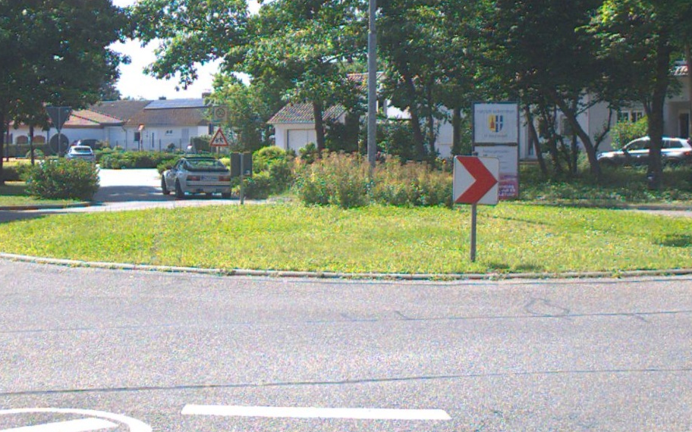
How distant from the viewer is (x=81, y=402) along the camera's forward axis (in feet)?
22.8

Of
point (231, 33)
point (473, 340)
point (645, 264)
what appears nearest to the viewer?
point (473, 340)

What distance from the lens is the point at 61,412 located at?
22.0 feet

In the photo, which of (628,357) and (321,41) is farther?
(321,41)

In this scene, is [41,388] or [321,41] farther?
[321,41]

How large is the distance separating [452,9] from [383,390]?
120ft

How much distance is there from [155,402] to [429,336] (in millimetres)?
2892

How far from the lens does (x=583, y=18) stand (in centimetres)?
3647

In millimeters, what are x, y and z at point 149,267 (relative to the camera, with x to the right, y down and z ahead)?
(-2177, 550, 13467)

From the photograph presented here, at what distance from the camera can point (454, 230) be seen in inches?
647

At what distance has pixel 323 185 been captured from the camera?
19530mm

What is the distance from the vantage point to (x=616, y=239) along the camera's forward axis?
16.3m

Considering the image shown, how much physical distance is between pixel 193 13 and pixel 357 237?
2628 cm

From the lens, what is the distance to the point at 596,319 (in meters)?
10.4

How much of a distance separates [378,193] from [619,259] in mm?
5772

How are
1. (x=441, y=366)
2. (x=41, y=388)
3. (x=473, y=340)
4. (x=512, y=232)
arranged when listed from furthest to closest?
(x=512, y=232) > (x=473, y=340) > (x=441, y=366) > (x=41, y=388)

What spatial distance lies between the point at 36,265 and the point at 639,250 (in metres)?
7.15

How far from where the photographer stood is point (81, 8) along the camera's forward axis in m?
45.5

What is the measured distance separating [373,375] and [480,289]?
4.25 m

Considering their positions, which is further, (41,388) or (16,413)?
(41,388)

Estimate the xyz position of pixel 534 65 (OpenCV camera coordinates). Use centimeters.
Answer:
(580, -445, 3806)

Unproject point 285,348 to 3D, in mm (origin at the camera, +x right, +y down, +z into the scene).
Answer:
(-433, 903, 8812)

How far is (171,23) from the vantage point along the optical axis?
42303 millimetres
